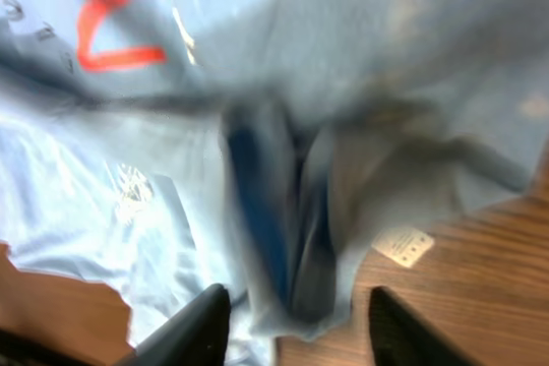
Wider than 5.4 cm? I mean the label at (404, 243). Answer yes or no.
no
